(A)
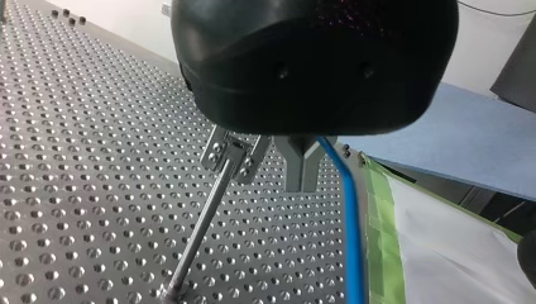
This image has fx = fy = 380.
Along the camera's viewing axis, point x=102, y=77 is 503 mm out.
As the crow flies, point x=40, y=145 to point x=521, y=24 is 1310 mm.
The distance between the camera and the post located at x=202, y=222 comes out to 235 mm.
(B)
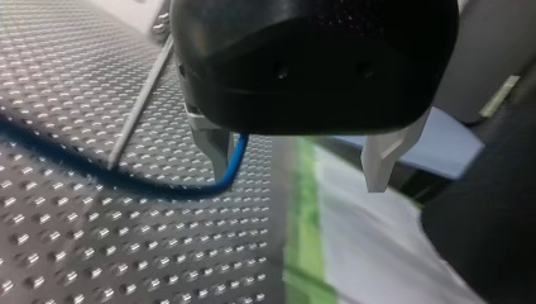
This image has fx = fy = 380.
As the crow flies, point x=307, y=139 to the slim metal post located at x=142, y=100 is 462 mm.
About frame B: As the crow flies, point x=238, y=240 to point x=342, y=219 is 210 mm.
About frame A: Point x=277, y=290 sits 307 mm from the camera.
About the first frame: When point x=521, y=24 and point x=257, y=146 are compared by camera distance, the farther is point x=521, y=24.
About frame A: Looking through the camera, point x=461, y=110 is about 927 mm away.
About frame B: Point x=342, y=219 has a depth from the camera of 478 mm.
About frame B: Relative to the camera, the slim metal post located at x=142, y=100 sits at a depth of 256 mm.
